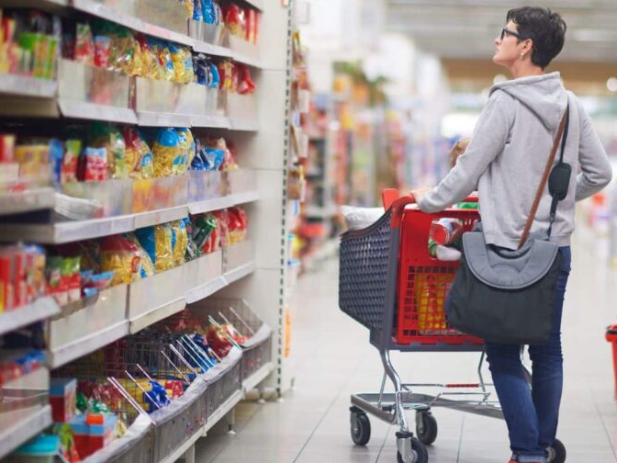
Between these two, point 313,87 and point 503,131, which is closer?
point 503,131

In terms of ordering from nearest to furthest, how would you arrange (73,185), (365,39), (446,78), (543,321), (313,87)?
1. (73,185)
2. (543,321)
3. (313,87)
4. (365,39)
5. (446,78)

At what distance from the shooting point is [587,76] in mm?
42357

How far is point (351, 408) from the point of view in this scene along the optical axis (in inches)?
214

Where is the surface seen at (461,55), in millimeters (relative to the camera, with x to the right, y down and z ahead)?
(5260, -6059, 41993)

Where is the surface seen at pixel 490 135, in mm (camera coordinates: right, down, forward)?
(665, -350, 4448)

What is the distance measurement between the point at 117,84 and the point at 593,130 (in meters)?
1.89

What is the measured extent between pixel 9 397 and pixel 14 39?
94 centimetres

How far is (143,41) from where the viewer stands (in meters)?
4.40

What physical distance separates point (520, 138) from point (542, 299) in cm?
61

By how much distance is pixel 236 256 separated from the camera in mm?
5836

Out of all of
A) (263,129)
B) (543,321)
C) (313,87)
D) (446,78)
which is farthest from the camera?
(446,78)

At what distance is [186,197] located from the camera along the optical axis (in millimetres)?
4886

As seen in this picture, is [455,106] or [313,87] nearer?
[313,87]

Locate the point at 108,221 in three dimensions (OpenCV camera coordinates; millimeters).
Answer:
(-604, -30, 3774)

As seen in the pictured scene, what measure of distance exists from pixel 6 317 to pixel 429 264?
2175 mm

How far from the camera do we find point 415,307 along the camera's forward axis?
4.86m

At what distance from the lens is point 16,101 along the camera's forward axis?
3293mm

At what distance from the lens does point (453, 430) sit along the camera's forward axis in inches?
226

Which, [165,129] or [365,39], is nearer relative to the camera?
[165,129]

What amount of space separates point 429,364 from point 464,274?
142 inches

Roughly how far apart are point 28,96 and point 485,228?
1864 mm

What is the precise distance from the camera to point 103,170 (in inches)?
152
